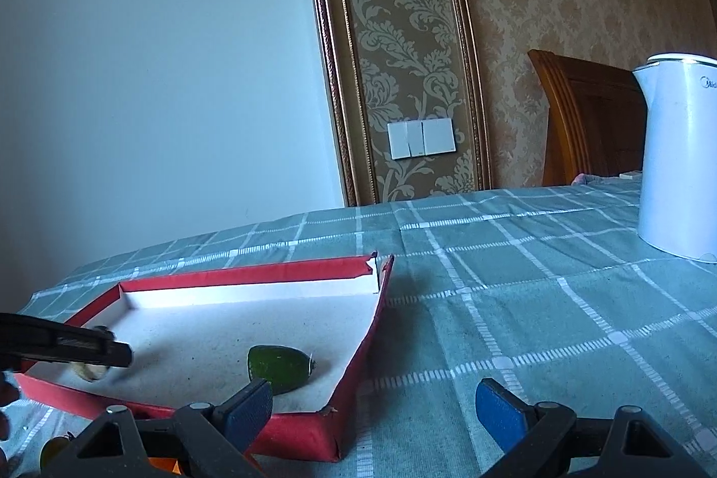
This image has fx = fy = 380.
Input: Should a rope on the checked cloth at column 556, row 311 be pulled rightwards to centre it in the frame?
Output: no
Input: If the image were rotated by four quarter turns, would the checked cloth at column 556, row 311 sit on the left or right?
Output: right
